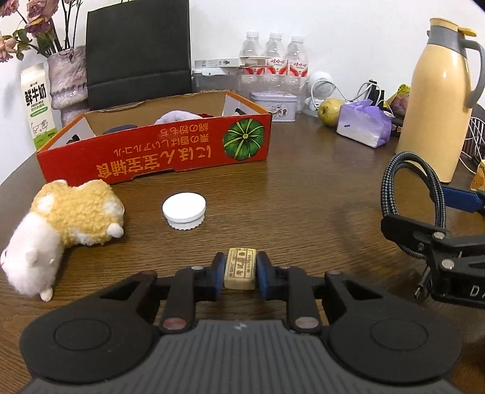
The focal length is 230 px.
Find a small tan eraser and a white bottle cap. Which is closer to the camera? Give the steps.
Small tan eraser: at (239, 275), depth ≈ 12.5 cm
White bottle cap: at (184, 209), depth ≈ 20.0 cm
Compare the depths: 12.5 < 20.0
Closer to the camera: small tan eraser
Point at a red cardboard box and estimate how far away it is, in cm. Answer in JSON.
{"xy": [79, 153], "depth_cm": 22.2}
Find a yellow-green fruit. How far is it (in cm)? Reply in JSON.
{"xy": [329, 110], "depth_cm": 45.9}
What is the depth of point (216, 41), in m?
0.478
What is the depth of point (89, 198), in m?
0.157
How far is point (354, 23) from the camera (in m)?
0.466
